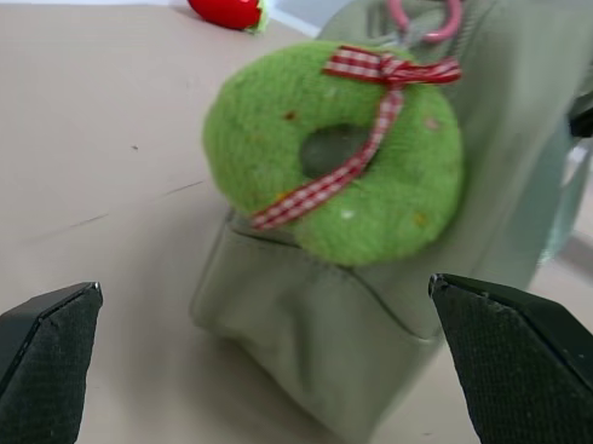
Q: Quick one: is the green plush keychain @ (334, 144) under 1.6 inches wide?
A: No.
